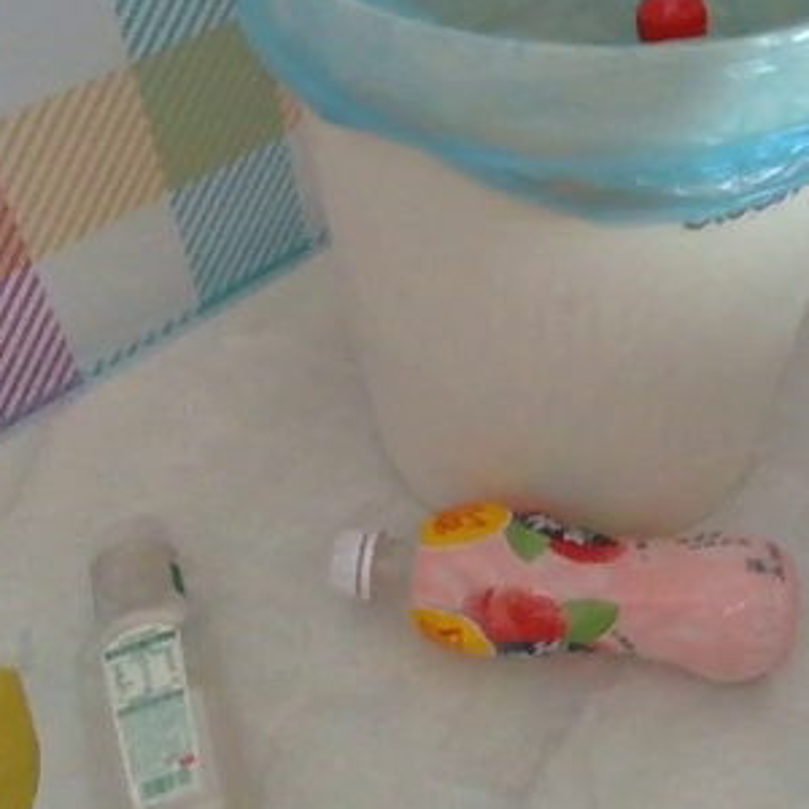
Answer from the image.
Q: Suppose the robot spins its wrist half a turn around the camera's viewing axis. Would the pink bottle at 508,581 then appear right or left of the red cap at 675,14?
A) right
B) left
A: A
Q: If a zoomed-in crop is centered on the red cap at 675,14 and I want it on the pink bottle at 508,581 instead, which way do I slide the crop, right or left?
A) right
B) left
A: B
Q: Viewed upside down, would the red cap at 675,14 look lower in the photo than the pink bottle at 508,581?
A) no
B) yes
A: B
